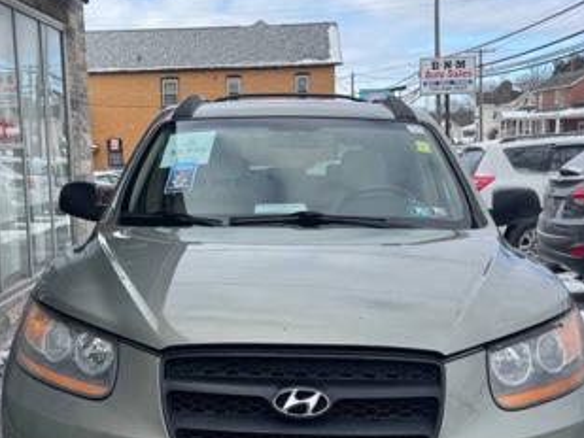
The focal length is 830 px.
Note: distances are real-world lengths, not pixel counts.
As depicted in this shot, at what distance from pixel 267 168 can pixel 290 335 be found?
145 centimetres

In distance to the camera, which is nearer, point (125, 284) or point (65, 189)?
point (125, 284)

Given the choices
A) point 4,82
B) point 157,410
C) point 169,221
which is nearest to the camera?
point 157,410

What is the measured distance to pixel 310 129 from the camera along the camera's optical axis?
12.8 feet

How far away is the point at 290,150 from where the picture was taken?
12.3 feet

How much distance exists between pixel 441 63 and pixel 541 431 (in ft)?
47.2

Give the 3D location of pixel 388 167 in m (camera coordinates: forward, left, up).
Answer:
(3.76, -0.43, 0.23)

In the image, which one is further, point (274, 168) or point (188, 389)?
point (274, 168)

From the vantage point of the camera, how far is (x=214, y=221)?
10.9ft

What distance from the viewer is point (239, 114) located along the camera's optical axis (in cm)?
399

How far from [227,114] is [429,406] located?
2.08 metres

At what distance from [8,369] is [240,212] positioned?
3.87 ft

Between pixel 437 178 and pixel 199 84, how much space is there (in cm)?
3992

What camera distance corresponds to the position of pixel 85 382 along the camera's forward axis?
2368mm

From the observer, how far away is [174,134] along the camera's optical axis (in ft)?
12.8

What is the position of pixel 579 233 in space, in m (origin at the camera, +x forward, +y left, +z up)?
(7.80, -2.63, -0.14)

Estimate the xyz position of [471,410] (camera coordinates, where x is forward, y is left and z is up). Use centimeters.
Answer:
(232, -50, -53)

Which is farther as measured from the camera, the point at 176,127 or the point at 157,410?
the point at 176,127

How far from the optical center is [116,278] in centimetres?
269

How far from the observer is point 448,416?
2.31 meters

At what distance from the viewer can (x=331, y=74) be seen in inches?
1674

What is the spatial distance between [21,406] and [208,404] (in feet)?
1.94

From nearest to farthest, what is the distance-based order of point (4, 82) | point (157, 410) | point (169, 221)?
1. point (157, 410)
2. point (169, 221)
3. point (4, 82)
